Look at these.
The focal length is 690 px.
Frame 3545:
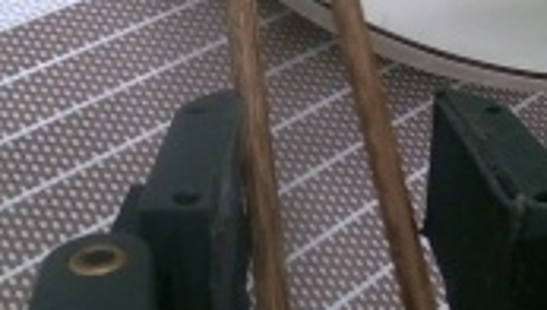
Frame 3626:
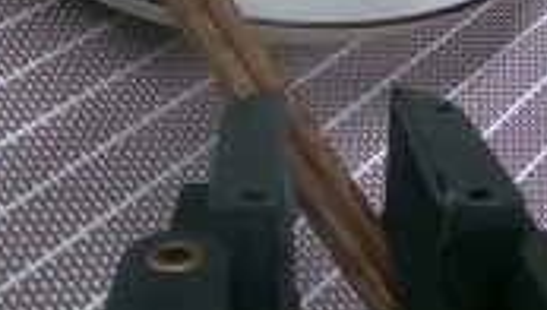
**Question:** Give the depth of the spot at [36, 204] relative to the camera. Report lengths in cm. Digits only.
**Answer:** 13.7

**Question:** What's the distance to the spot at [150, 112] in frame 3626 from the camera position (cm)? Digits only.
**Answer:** 15.2

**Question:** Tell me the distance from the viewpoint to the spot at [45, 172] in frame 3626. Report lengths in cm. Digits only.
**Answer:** 14.1

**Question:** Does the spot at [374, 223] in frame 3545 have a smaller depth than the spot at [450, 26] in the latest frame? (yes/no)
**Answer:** Yes

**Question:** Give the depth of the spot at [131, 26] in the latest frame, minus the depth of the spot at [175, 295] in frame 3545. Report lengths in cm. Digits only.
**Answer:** 8.6

